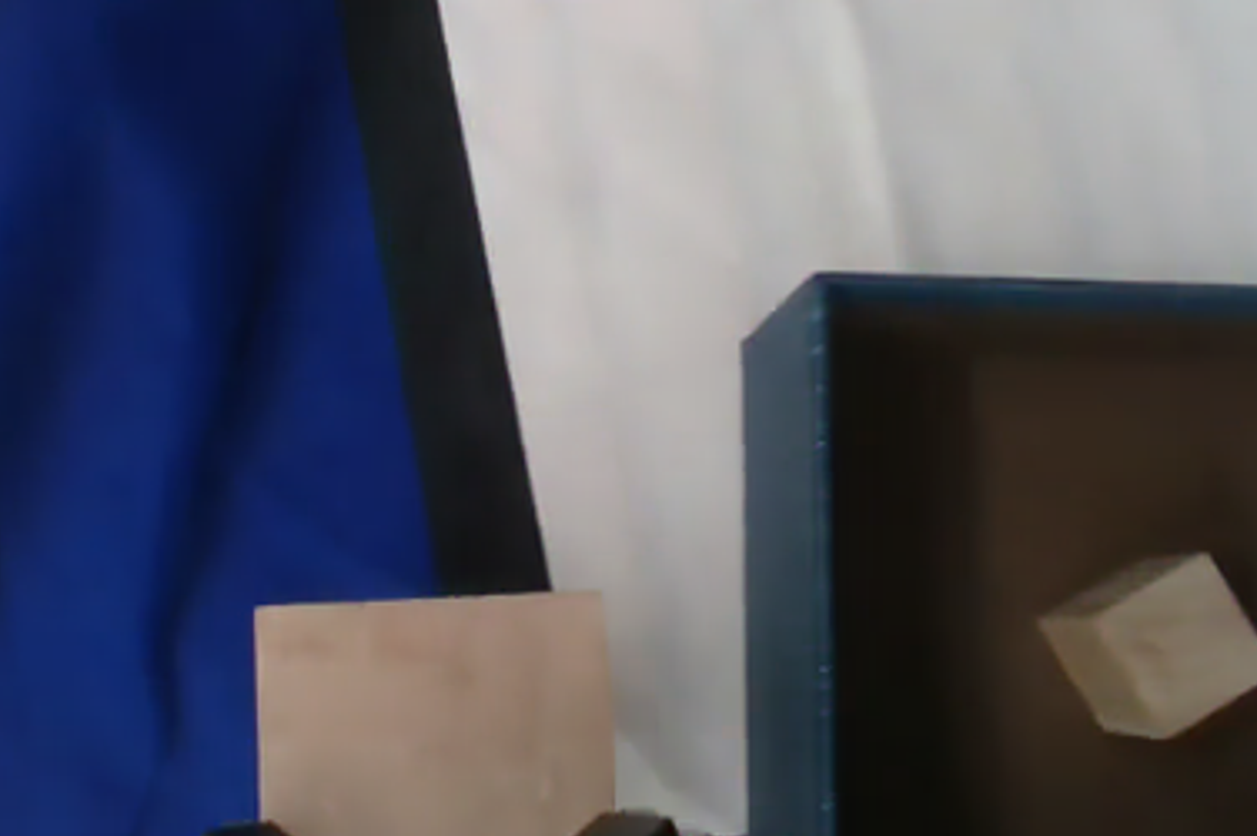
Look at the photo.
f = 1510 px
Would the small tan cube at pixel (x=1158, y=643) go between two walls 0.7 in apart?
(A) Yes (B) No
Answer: B
